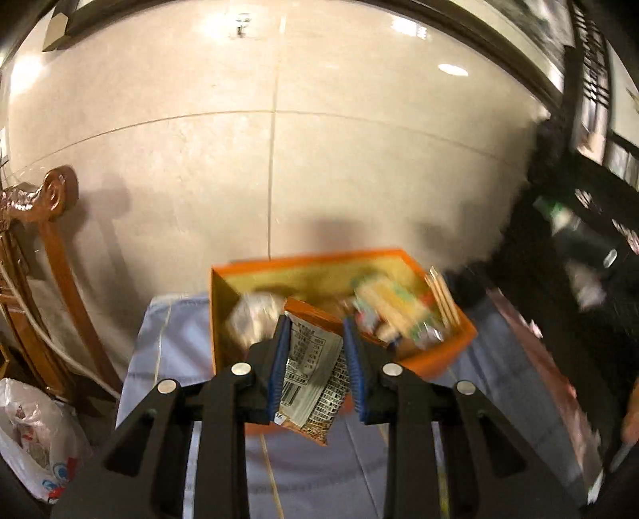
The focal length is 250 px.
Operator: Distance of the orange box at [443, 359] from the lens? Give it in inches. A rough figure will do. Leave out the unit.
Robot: 11
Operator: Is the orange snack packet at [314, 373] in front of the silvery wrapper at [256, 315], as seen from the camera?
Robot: yep
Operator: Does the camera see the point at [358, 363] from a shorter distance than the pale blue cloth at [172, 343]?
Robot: yep
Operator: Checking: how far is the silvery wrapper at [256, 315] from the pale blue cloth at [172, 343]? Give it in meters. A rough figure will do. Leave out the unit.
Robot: 0.17
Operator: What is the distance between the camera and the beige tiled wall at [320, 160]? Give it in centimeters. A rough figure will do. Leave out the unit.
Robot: 34
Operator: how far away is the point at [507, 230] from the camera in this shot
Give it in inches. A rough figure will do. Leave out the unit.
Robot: 15
